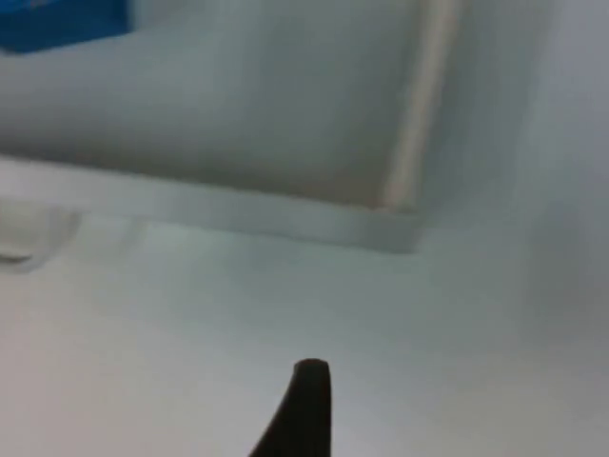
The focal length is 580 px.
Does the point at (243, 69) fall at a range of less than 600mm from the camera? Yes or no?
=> Yes.
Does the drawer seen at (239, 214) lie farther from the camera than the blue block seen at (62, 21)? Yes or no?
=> No.
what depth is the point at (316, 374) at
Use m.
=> The point at (316, 374) sits about 0.107m away.
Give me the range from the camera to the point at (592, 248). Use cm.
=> Maybe 23.9cm.
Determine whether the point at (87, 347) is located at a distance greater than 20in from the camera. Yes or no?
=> No.
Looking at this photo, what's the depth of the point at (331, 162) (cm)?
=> It's about 24.1cm away.
